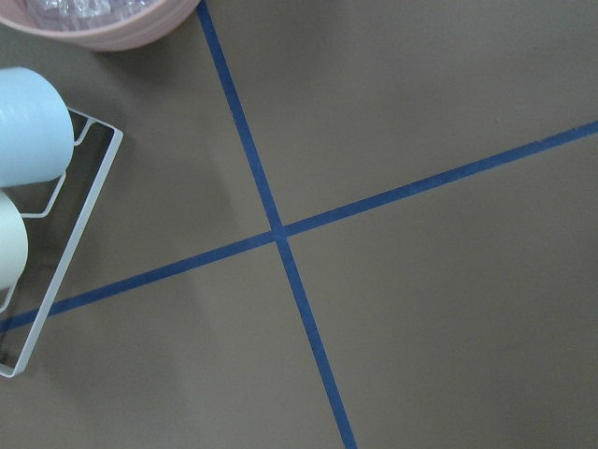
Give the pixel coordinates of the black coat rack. no black coat rack in view
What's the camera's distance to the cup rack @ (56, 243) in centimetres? 37 cm
